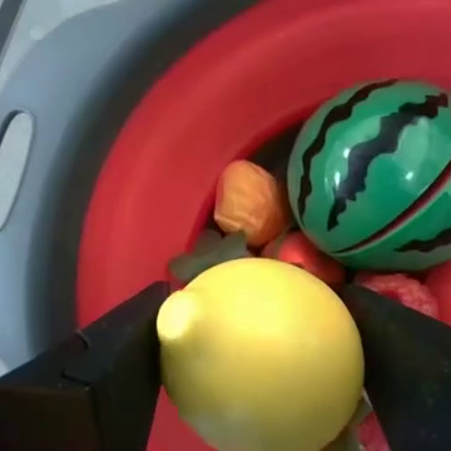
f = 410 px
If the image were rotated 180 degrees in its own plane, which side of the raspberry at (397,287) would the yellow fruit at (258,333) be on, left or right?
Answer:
right
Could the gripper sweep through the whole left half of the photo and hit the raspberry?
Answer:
no
